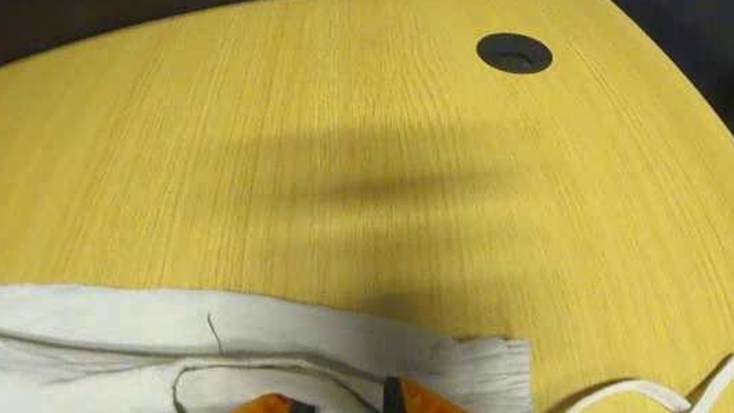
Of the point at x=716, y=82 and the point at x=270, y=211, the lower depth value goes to the point at x=270, y=211.
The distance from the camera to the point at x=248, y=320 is 17.5 centimetres.
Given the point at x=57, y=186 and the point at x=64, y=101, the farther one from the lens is the point at x=64, y=101.
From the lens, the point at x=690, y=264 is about 18.4 centimetres away.
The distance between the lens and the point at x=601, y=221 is 20.5 centimetres.
